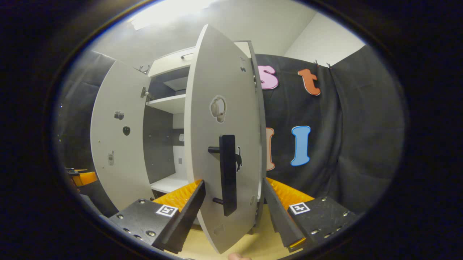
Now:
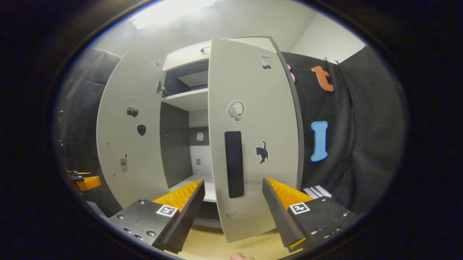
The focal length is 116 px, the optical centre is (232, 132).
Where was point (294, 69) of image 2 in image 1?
[278, 72]
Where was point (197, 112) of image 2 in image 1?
[180, 114]
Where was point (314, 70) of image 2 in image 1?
[300, 73]
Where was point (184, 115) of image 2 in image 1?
[168, 117]
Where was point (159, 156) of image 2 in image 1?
[142, 154]
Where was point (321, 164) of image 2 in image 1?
[302, 169]
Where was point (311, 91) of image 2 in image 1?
[294, 95]
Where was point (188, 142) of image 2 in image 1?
[172, 142]
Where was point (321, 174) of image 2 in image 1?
[302, 179]
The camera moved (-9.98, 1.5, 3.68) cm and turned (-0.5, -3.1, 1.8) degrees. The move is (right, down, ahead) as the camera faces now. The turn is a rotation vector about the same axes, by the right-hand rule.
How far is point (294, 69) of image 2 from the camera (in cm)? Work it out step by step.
Match in image 1: (278, 72)
Lens distortion: too large to triangulate
Depth by eye ~ 70.2 cm
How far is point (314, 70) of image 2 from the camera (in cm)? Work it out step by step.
Match in image 1: (300, 73)
Lens distortion: too large to triangulate
Depth by eye ~ 66.3 cm
